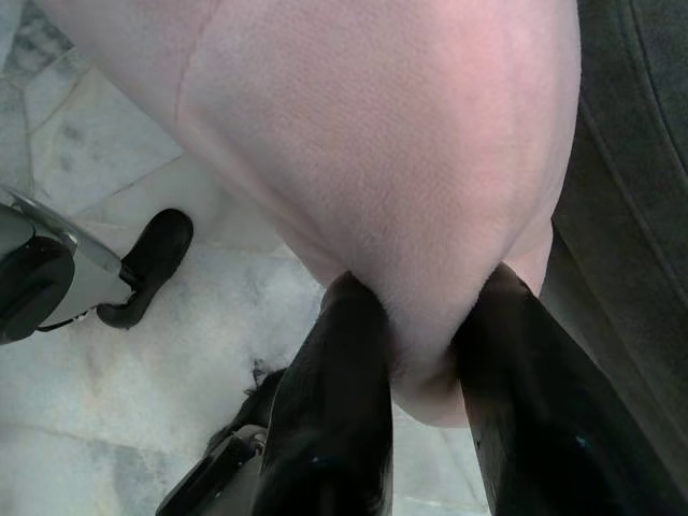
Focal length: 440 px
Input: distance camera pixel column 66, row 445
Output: 25.4 in
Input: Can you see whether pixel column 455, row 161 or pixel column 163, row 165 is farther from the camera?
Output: pixel column 163, row 165
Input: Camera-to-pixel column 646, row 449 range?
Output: 2.2 in
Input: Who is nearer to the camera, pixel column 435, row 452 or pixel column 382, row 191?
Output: pixel column 382, row 191
